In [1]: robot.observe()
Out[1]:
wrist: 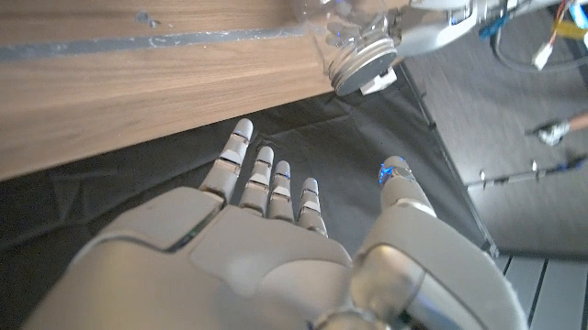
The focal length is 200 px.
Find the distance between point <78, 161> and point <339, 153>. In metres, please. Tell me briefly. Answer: About 0.597 metres.
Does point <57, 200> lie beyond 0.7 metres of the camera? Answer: no
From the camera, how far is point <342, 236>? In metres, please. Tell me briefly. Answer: Looks like 0.579 metres.
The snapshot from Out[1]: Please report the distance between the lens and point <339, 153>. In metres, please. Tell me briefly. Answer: 0.643 metres from the camera.
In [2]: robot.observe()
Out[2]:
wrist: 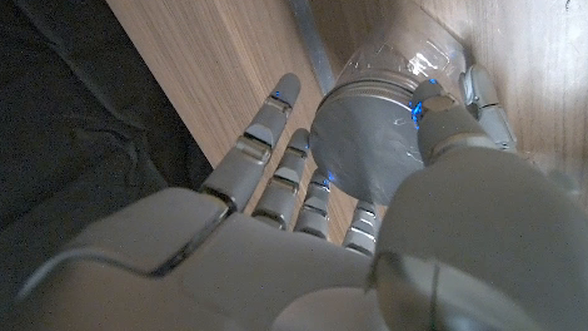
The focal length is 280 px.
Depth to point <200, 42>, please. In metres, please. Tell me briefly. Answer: About 0.314 metres.
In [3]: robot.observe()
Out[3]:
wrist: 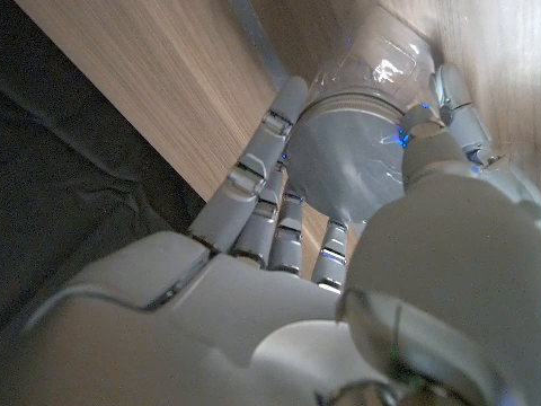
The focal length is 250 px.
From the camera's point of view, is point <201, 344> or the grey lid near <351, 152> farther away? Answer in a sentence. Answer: I think the grey lid near <351, 152>.
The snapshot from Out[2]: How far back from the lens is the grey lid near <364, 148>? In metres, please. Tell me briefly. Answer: Estimated at 0.133 metres.
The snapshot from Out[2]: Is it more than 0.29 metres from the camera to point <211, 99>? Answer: yes
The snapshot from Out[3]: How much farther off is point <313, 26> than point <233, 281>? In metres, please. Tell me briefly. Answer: About 0.138 metres further away.
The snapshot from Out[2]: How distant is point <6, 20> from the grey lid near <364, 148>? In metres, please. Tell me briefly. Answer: Roughly 0.373 metres in a straight line.
